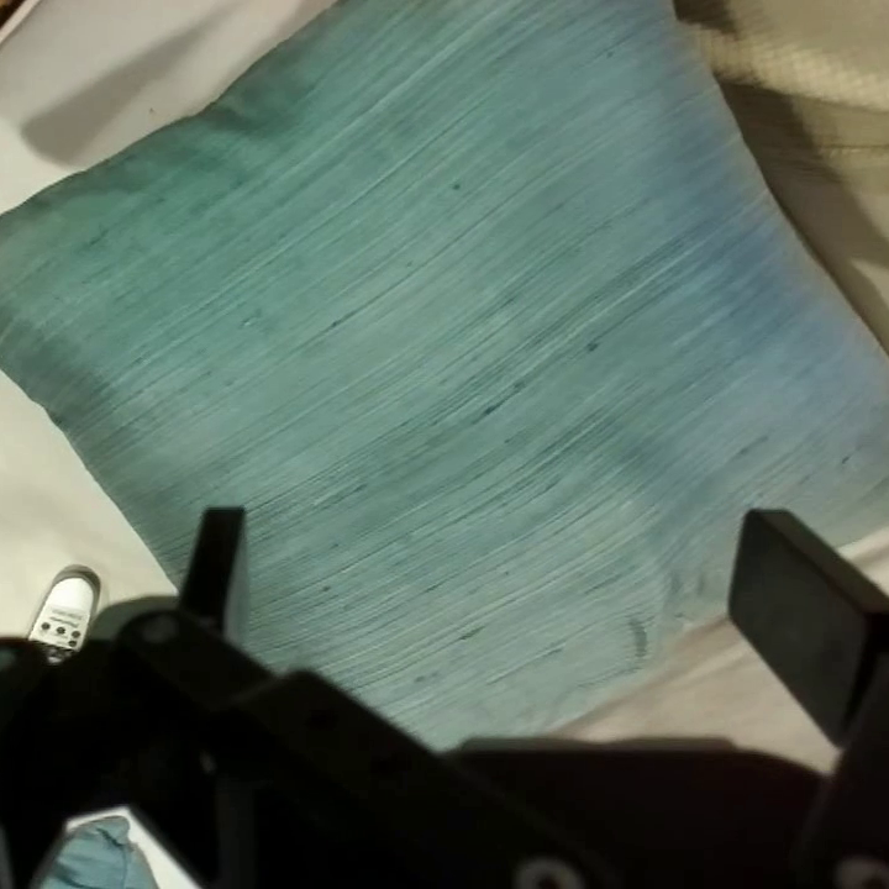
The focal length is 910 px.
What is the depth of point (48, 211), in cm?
40.4
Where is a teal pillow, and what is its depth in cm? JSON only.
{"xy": [426, 310], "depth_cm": 35.6}
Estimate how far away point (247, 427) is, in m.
0.376
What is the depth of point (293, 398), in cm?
36.9
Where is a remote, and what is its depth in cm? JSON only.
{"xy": [69, 590], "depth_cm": 70.6}
